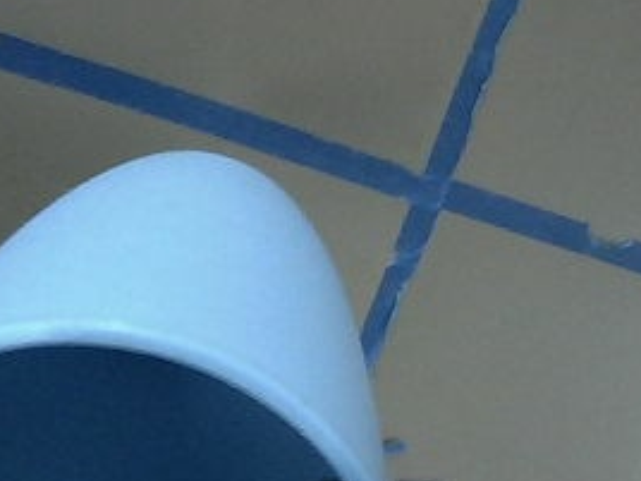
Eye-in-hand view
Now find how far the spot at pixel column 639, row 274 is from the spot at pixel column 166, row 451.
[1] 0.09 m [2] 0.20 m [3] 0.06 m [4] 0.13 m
2

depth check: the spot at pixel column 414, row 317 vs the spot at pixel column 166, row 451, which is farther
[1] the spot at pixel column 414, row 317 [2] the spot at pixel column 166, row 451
1

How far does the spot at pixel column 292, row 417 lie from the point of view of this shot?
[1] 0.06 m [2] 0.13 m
2

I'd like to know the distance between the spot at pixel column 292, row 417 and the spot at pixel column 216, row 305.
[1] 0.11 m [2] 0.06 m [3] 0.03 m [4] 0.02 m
4

